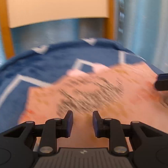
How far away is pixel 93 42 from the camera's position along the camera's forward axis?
369mm

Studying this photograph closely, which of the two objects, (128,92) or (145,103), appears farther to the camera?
(128,92)

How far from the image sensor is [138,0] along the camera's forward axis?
35.7 centimetres

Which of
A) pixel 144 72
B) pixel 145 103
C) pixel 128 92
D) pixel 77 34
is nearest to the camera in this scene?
pixel 145 103

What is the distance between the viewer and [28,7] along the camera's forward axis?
0.27m

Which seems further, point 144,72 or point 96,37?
point 96,37

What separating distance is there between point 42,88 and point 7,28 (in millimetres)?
208

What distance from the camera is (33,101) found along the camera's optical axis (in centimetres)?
19.3

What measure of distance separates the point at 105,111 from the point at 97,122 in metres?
0.08

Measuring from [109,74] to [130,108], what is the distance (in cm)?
8.7

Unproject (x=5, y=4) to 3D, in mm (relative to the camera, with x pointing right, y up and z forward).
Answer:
(-205, 207, 230)

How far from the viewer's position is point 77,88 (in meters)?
0.21

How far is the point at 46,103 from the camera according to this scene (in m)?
0.19

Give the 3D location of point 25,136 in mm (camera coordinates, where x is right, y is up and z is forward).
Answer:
(-37, -33, 67)

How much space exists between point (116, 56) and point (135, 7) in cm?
23.0

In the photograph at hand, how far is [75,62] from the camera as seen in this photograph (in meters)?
0.30

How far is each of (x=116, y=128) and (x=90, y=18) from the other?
0.41 meters

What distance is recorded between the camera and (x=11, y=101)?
0.663ft

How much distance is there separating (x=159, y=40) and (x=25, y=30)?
1.598ft

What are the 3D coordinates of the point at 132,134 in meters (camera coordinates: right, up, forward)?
(0.036, -0.037, 0.081)

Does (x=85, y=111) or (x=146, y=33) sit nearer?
(x=85, y=111)

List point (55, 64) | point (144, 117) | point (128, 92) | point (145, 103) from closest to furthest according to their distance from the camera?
point (144, 117)
point (145, 103)
point (128, 92)
point (55, 64)

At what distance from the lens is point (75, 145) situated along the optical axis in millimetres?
138
